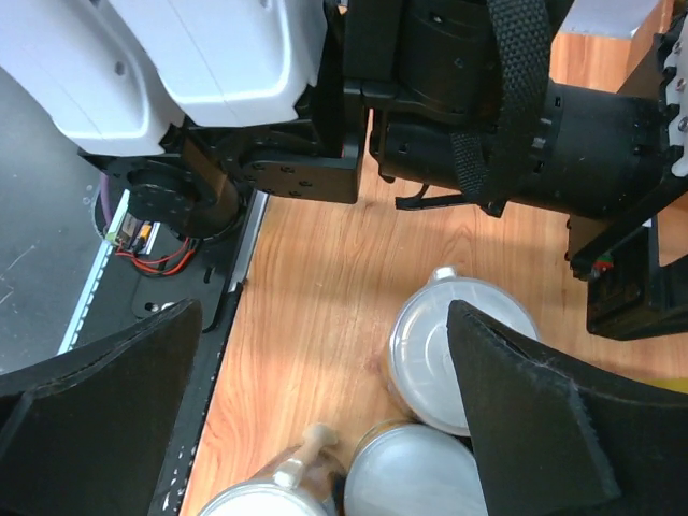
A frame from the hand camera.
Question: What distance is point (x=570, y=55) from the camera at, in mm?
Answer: About 396 millimeters.

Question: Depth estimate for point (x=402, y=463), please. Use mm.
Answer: Its depth is about 216 millimeters.

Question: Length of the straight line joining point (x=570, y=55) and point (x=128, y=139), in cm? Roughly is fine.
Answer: I get 40 centimeters.

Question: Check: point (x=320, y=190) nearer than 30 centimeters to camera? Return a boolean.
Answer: true

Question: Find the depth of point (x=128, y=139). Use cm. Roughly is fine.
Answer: Around 20 centimeters.

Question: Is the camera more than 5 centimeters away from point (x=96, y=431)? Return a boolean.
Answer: true

